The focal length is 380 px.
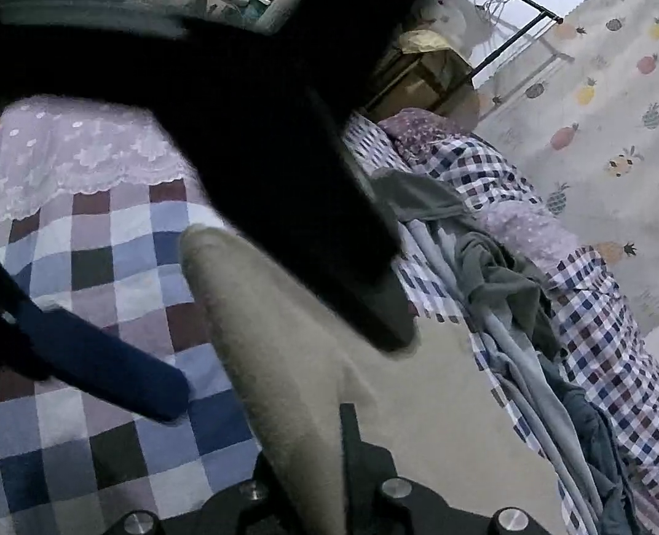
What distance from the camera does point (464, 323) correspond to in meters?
0.45

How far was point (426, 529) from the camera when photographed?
0.198 ft

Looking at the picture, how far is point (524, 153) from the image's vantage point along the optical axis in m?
1.35

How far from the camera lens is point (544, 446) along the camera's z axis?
378mm

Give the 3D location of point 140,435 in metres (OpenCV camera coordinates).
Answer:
(-0.079, 0.067, 0.132)

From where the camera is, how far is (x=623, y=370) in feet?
2.20

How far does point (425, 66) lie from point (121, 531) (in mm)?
1579

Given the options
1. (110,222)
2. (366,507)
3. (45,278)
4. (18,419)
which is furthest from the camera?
(110,222)

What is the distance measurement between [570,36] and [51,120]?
1.87 metres

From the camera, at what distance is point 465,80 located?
1.44 meters

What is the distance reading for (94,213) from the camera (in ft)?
0.63

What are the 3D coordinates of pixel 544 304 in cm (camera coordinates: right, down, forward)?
(40.5, 5.8, 63.1)

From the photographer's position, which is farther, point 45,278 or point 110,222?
point 110,222

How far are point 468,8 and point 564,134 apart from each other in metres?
0.77

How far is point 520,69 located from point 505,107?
0.22 metres

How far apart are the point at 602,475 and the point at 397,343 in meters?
0.55

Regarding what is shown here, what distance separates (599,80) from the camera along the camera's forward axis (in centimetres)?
114.1

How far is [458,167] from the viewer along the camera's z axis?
940 millimetres

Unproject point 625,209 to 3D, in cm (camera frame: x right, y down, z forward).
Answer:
(108.7, -25.8, 107.7)

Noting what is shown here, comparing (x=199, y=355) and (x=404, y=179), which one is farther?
(x=404, y=179)

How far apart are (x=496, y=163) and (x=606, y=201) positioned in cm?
58.9

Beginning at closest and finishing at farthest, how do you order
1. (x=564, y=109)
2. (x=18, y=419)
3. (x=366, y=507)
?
(x=366, y=507)
(x=18, y=419)
(x=564, y=109)

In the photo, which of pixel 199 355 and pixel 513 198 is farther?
pixel 513 198
